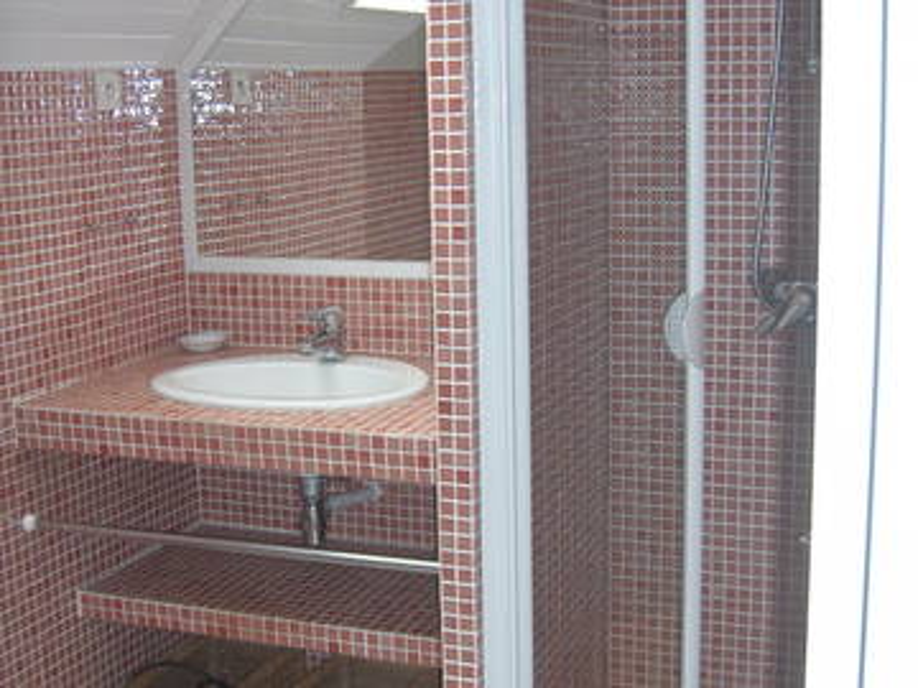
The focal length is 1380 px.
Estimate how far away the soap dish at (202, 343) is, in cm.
293.0
